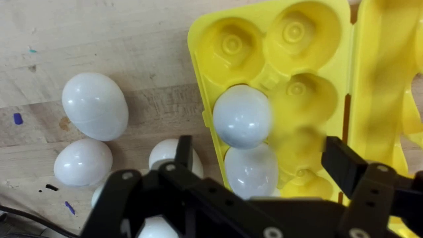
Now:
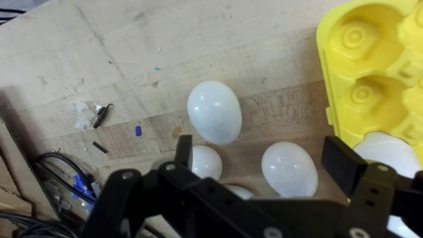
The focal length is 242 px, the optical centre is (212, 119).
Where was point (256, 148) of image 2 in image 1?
[150, 143]
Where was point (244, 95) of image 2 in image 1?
[134, 89]
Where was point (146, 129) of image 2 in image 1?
[28, 117]
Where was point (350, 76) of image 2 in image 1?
[222, 83]
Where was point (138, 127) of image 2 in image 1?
[18, 114]
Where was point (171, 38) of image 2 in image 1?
[46, 18]
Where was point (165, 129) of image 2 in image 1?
[51, 118]
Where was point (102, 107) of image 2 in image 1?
out of view
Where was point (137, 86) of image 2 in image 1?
[10, 68]
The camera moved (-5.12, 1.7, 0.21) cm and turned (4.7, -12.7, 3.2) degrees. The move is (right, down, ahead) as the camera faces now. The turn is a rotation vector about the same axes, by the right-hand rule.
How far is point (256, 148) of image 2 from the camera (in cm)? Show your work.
In image 1: (150, 143)
Lens distortion: small
Corrected for the turn = (150, 143) rotated by (-4.7, 12.7, -3.2) degrees = (206, 164)
Shift in x = 206 − 256 = -50 px
Pixels from centre = 206 − 212 = -6 px
Depth = (focal length × move right − pixels from centre × move ahead) ÷ shift = (242 × (-5.12) − (-6) × 0.21) ÷ (-50) = (-1239.04 − (-1.26)) ÷ (-50) = -1237.78 ÷ (-50) = 24.8 cm
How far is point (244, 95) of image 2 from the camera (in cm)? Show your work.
In image 1: (134, 89)
Lens distortion: small
Corrected for the turn = (134, 89) rotated by (-4.7, 12.7, -3.2) degrees = (190, 113)
Shift in x = 190 − 244 = -54 px
Pixels from centre = 190 − 212 = -22 px
Depth = (focal length × move right − pixels from centre × move ahead) ÷ shift = (242 × (-5.12) − (-22) × 0.21) ÷ (-54) = (-1239.04 − (-4.62)) ÷ (-54) = -1234.42 ÷ (-54) = 22.9 cm
